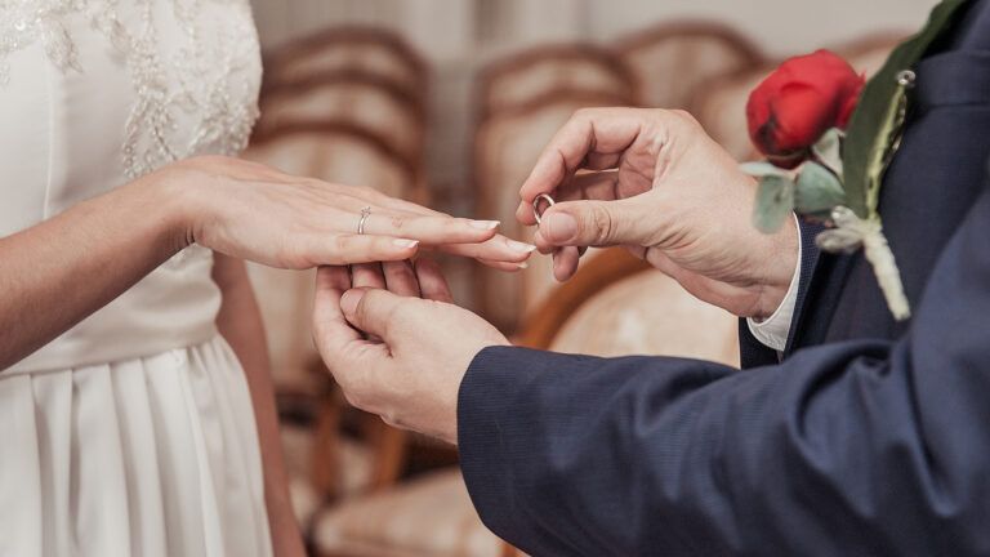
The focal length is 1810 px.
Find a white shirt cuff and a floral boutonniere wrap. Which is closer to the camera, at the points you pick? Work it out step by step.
White shirt cuff: at (781, 315), depth ≈ 92.0 cm
Floral boutonniere wrap: at (815, 161), depth ≈ 78.8 cm
Comparison: 78.8 < 92.0
Closer: floral boutonniere wrap
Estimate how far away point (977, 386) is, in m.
0.71
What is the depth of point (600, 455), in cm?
76.8
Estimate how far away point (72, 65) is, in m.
0.97
